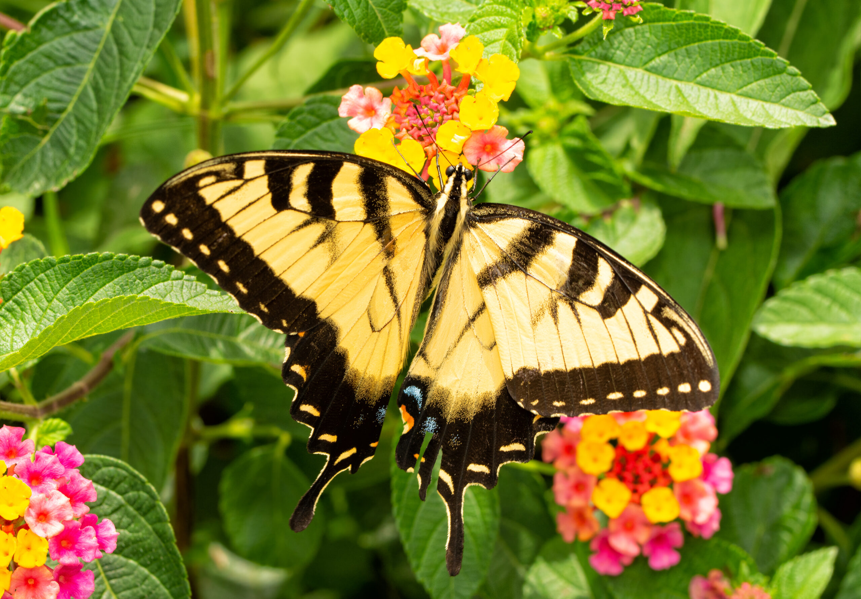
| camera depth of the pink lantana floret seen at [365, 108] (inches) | 6.4 |
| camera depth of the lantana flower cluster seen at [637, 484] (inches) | 7.4 |
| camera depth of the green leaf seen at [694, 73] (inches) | 6.4 |
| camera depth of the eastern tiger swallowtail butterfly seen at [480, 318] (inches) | 6.8 |
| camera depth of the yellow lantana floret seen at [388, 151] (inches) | 6.5 |
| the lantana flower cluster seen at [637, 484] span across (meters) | 0.033 |
